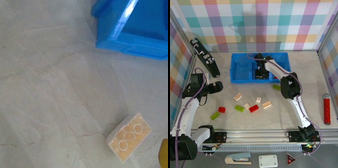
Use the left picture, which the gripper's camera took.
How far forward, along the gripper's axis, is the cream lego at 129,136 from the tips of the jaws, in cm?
12.9
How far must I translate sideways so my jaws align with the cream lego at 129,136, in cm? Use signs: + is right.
+9.3
